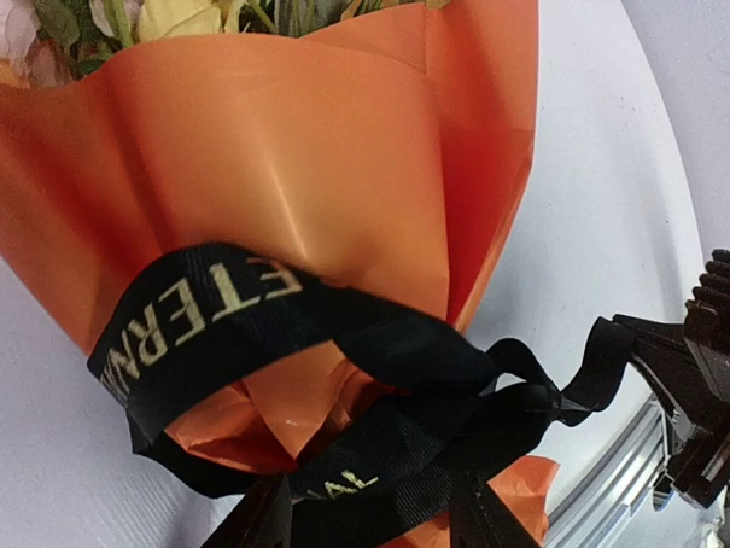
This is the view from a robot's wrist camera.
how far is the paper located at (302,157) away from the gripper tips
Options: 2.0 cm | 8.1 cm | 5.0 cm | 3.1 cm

8.1 cm

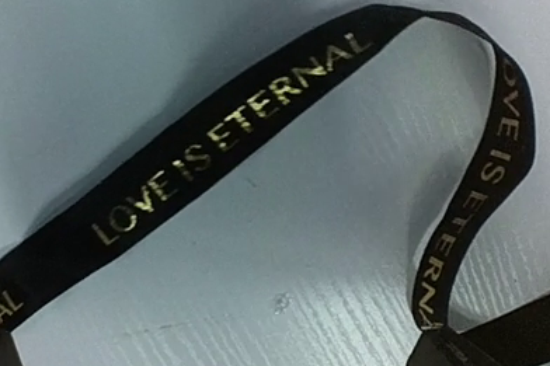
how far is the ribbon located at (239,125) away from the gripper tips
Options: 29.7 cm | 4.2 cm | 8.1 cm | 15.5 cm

8.1 cm

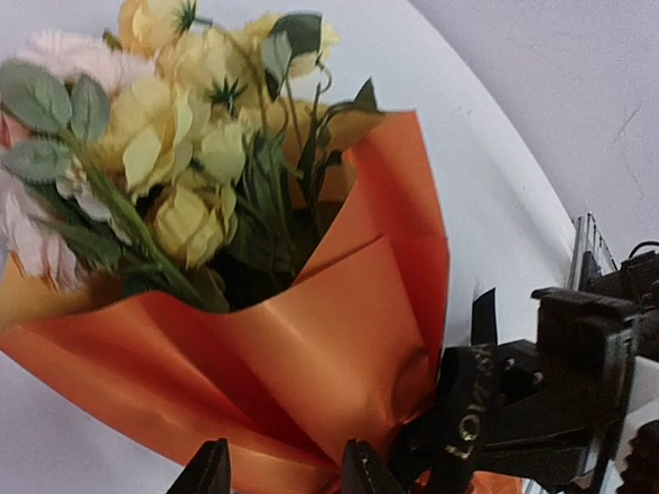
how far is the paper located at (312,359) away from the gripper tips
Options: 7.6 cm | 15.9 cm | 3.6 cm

3.6 cm

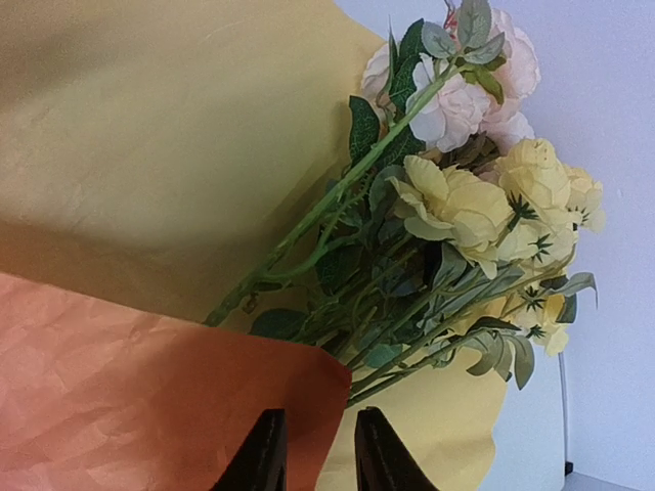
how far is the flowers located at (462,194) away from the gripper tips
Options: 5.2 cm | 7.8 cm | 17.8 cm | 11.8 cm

11.8 cm

